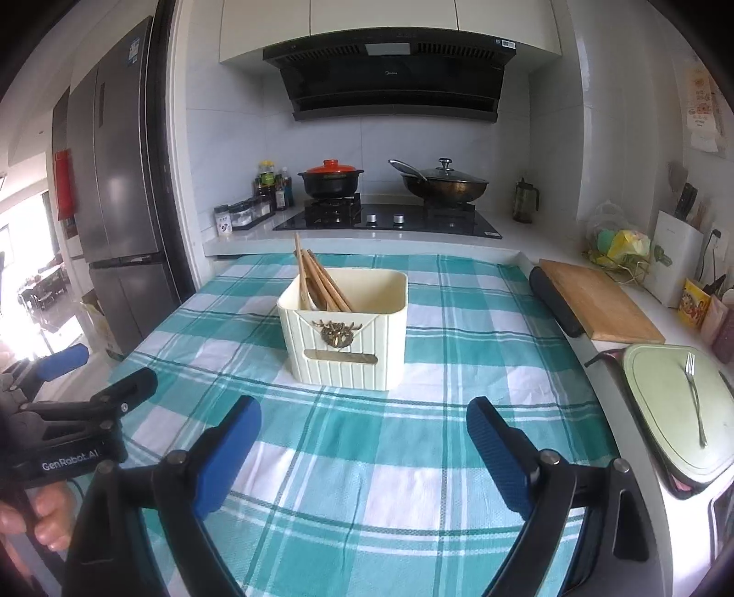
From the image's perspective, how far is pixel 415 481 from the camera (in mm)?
264

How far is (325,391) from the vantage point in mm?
380

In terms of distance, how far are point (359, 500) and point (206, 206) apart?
100.6cm

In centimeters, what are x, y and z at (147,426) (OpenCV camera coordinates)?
(-31.9, 16.1, 30.4)

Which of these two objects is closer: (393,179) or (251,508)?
(251,508)

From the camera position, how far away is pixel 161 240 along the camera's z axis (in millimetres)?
811

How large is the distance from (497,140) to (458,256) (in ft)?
2.452

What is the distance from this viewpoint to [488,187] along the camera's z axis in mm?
1107

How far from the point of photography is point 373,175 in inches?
46.64

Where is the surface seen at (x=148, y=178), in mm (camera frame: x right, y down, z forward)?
(-750, -485, 682)

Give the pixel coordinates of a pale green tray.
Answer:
[660,413]

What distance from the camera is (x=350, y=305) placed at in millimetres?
424

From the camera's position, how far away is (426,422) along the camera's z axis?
33.0 centimetres

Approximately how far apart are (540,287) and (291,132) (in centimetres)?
124.4

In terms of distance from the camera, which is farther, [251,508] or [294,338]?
[294,338]

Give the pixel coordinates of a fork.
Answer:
(696,403)

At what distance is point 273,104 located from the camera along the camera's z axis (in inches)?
40.81

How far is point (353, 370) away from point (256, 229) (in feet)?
2.562

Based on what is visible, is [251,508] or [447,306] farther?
[447,306]
